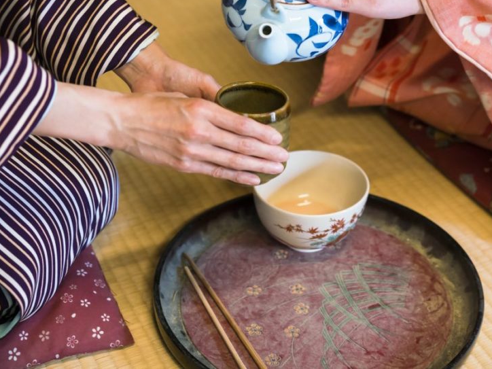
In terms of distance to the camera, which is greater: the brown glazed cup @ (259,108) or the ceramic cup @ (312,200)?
the ceramic cup
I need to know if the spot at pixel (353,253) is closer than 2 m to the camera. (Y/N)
Y
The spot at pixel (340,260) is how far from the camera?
1.27 m
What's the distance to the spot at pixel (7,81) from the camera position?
1.01 m
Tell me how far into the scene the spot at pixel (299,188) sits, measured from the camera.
1.32 m
